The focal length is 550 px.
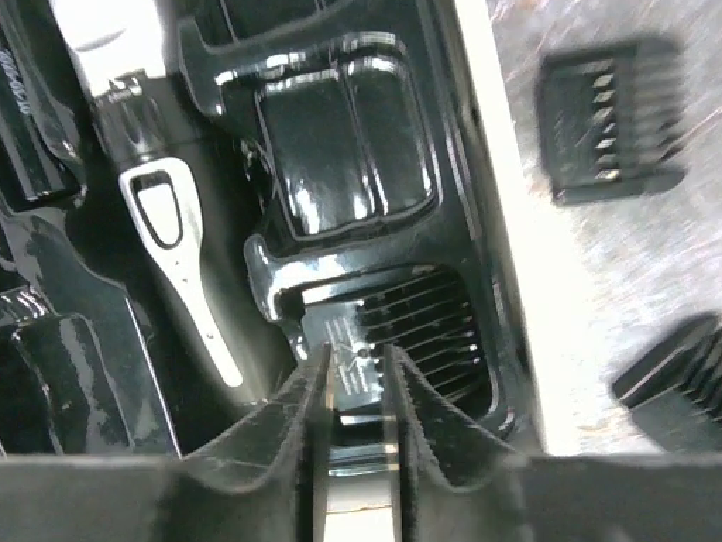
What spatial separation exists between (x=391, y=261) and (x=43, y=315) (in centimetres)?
12.2

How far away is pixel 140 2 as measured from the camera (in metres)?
0.159

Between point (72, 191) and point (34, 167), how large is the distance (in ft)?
0.042

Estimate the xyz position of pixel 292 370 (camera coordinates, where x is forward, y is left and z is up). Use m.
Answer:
(0.123, 0.015, -0.022)

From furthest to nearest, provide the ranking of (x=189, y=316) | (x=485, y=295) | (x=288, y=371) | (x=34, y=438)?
(x=34, y=438) > (x=189, y=316) > (x=485, y=295) > (x=288, y=371)

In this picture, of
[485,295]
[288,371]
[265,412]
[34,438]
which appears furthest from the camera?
[34,438]

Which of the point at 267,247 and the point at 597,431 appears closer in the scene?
the point at 267,247

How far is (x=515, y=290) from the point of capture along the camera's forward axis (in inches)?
5.65

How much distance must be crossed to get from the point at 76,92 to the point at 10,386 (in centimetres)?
10.6

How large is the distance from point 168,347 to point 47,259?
0.048m

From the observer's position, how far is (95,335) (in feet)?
0.599

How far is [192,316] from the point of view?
0.575 ft

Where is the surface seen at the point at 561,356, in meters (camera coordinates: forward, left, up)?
(0.206, -0.076, -0.032)

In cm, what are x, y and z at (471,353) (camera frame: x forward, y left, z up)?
(15.7, -3.2, -2.4)

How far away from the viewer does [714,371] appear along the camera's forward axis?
0.190 m

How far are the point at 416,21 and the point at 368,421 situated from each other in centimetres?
11.6

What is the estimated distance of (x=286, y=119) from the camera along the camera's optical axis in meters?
0.153

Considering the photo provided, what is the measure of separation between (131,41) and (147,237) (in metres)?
0.057

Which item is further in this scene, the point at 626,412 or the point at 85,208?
the point at 626,412

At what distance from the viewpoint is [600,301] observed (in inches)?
7.82

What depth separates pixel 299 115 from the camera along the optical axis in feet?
0.499

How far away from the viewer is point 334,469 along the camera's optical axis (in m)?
0.173

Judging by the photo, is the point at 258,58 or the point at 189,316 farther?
the point at 189,316
